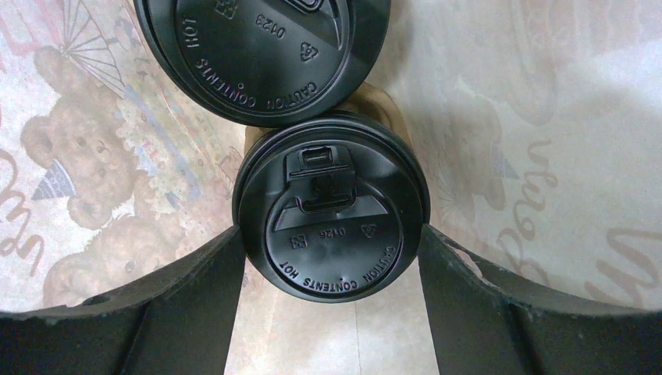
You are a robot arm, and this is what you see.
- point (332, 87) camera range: 13 cm.
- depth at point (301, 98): 13 cm.
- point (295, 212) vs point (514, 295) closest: Point (514, 295).
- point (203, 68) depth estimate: 12 cm.
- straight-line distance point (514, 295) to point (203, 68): 12 cm.
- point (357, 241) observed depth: 14 cm.
